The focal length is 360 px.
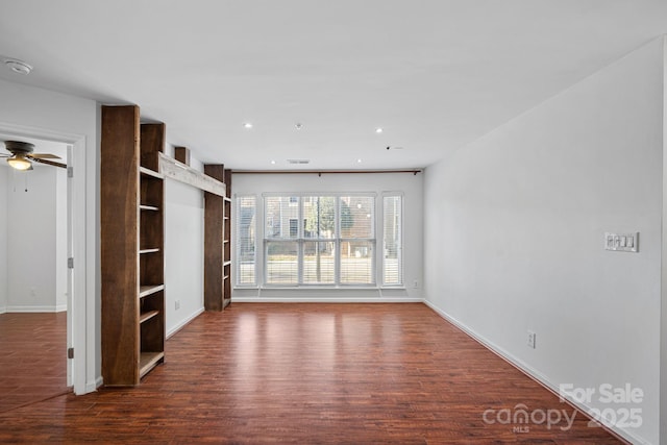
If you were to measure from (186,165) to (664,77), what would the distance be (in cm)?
474

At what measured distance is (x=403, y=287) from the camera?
6867 mm

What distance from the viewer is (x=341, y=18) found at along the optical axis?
1.91 m

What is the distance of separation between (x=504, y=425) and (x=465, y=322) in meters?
2.40

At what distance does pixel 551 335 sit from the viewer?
3.10m

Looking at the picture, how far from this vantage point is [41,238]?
20.1ft

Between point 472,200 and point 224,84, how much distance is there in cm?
338

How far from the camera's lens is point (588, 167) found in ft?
8.93

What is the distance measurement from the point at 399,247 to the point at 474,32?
16.8ft

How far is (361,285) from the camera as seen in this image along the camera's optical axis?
693 cm

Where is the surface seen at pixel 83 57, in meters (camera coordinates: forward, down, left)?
(2.36, -1.08, 1.63)

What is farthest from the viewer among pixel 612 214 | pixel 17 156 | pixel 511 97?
pixel 17 156

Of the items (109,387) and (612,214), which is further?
(109,387)

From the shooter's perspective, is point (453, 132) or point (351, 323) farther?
point (351, 323)

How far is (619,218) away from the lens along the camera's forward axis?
243cm

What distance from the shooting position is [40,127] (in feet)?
9.35

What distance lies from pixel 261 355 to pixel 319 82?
290cm

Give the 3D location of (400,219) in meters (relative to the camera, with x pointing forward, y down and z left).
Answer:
(6.91, -0.06, -1.29)

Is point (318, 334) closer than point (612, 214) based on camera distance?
No

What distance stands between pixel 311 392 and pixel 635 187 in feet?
9.28

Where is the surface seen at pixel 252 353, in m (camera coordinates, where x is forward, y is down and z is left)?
(4.04, 1.47, 0.91)

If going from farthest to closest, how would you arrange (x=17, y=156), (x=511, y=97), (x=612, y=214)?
(x=17, y=156), (x=511, y=97), (x=612, y=214)

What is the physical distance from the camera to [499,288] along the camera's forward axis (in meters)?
4.00
